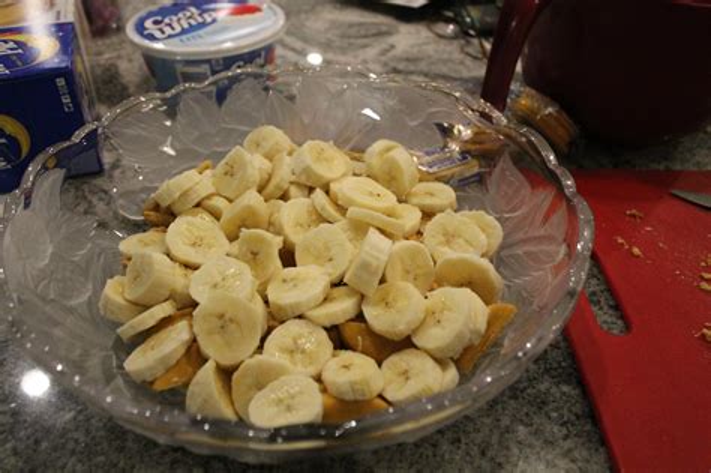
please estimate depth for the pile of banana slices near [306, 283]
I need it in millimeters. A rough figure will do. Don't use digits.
three hundred ninety-six millimetres
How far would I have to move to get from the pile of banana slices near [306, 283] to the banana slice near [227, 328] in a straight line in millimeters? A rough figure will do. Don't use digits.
forty-three millimetres
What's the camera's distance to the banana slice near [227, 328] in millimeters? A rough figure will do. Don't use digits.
three hundred seventy-four millimetres
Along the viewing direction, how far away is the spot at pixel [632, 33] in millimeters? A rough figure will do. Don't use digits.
four hundred sixty-six millimetres
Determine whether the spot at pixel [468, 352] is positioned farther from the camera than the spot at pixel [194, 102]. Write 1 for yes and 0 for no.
0
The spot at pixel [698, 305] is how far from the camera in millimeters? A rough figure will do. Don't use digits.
four hundred forty-three millimetres
